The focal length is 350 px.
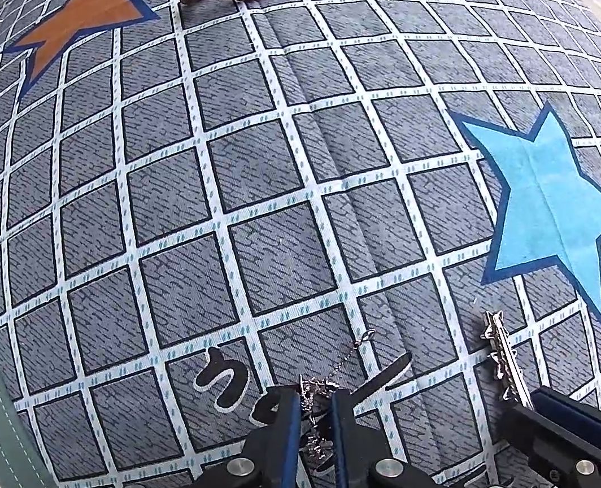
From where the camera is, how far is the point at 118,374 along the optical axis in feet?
0.398

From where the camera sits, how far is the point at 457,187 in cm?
14.7

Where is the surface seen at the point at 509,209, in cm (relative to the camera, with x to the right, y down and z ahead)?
(9.9, -2.1, 14.6)

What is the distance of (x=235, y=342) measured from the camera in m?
0.126

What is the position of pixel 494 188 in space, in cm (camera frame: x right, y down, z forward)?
(9.2, -3.0, 14.8)

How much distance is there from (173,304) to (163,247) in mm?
24

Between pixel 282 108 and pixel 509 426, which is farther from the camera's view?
pixel 282 108

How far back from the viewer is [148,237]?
136 mm

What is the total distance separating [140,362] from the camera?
0.123m

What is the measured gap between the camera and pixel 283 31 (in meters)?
0.171

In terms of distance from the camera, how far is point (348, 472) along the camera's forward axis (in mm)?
71

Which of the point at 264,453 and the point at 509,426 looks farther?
the point at 509,426

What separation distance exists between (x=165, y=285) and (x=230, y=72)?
4.31 inches

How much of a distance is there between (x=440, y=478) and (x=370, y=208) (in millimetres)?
118

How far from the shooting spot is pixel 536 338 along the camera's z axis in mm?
128

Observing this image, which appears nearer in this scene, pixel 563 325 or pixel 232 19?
pixel 563 325

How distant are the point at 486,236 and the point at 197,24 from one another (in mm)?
197

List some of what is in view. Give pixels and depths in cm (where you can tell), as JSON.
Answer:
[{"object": "thin silver chain", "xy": [347, 360]}, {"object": "grey checked cloth", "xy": [257, 179], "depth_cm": 14.5}]
